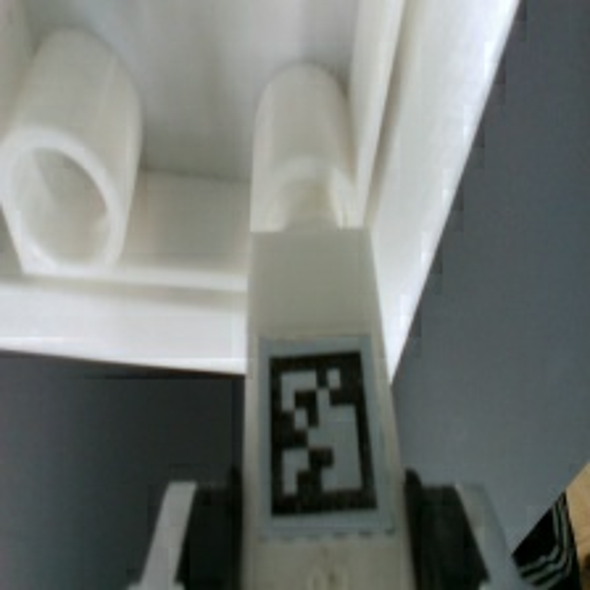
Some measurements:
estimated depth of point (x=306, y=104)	12 centimeters.
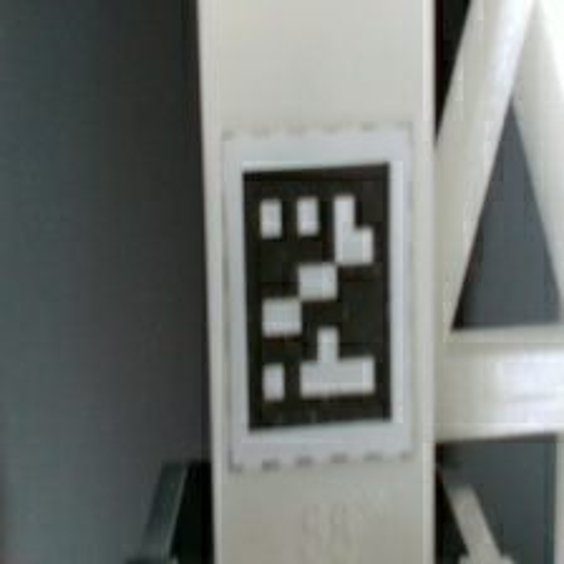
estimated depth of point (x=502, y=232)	13 centimeters.
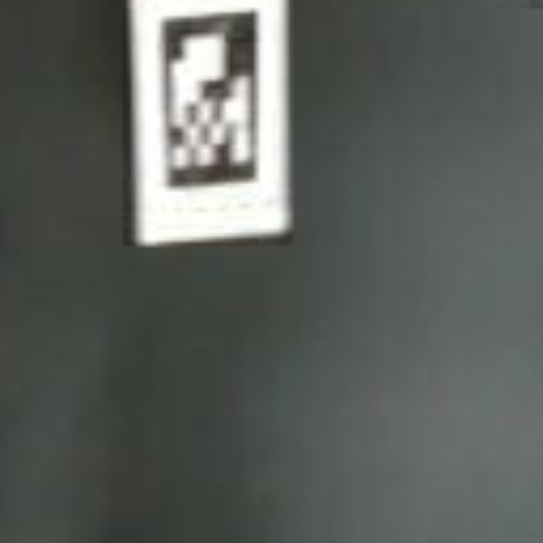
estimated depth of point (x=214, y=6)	13 centimeters.
